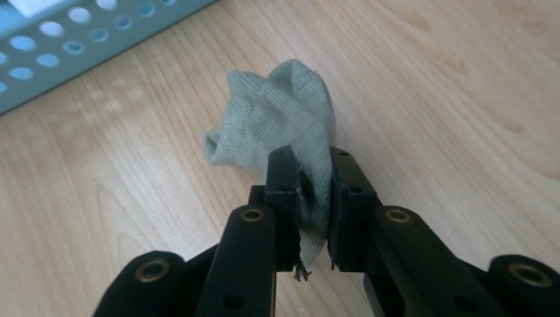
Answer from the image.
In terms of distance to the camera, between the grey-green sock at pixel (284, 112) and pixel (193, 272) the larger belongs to the grey-green sock at pixel (284, 112).
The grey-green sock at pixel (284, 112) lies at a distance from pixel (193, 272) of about 6 centimeters.
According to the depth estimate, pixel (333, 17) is 19 centimeters from the camera.
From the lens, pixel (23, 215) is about 16 centimeters away.
